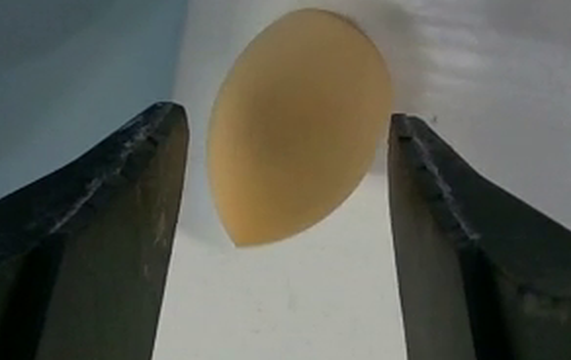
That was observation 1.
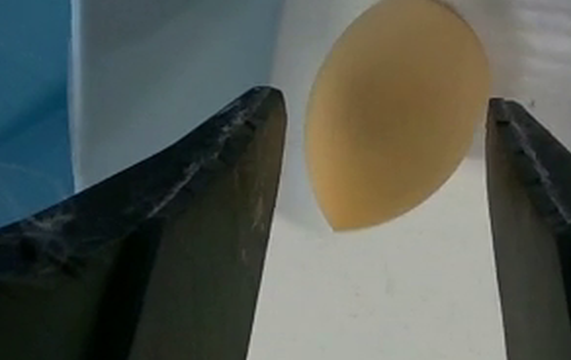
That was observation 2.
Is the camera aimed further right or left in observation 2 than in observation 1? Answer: Left
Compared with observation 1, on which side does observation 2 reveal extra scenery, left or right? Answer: Left
